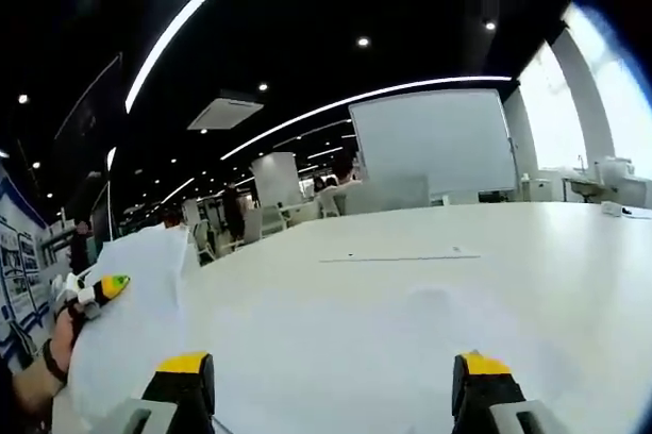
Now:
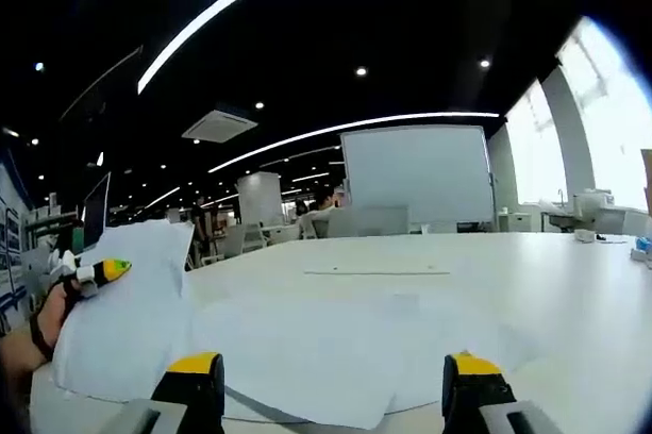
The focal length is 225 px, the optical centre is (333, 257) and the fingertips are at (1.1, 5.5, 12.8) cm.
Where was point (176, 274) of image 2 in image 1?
[171, 286]
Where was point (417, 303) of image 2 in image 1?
[438, 299]
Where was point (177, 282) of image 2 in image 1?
[172, 294]
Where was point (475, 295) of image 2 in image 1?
[503, 288]
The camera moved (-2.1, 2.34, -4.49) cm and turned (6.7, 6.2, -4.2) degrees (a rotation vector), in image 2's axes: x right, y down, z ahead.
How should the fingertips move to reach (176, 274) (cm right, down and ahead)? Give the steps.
Same point in image 1: (171, 286)
Lens distortion: too large to triangulate
Estimated depth ≈ 24.8 cm
Right of the camera ≈ -21.1 cm
Down from the camera ≈ 2.3 cm
From the fingertips = (right, down, depth) − fingertips = (-21.1, 2.3, 24.8) − (1.1, 5.5, 12.8) = (-22.2, -3.2, 12.0) cm
If I closed now, would that point be between the fingertips? no
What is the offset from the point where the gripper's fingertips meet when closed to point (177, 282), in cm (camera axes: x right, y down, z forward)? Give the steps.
Same point in image 1: (172, 294)
Lens distortion: too large to triangulate
Estimated depth ≈ 24.1 cm
Right of the camera ≈ -20.4 cm
Down from the camera ≈ 3.2 cm
From the fingertips = (right, down, depth) − fingertips = (-20.4, 3.2, 24.1) − (1.1, 5.5, 12.8) = (-21.5, -2.3, 11.3) cm
If I closed now, would that point be between the fingertips? no
